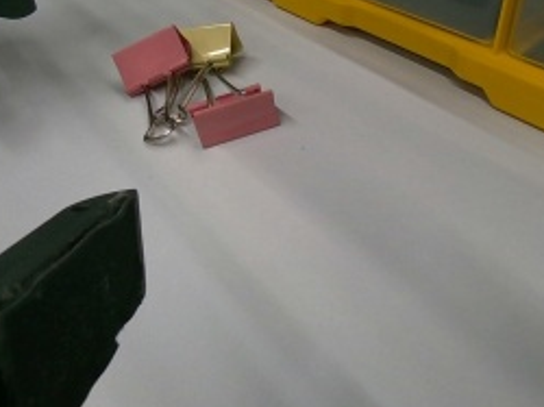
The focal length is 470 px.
What is the true length of the pink clip near (242, 112), not its size in pixels in inches? Answer in JSON.
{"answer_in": 1.6}
Width across the pink clip near (242, 112), please. (Unit: inches) Answer in JSON.
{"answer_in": 0.9}
